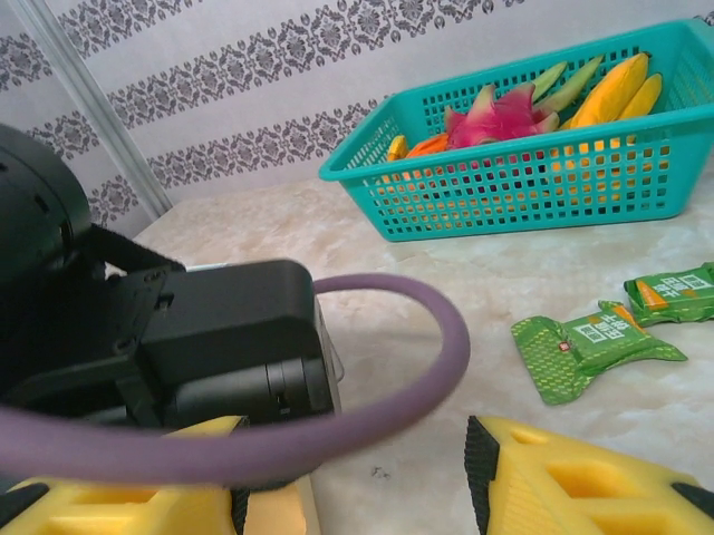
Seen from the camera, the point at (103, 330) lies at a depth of 0.13 m.
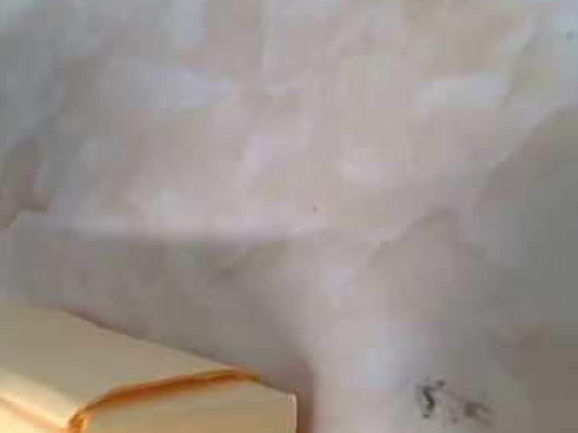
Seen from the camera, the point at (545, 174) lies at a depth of 0.10 m.
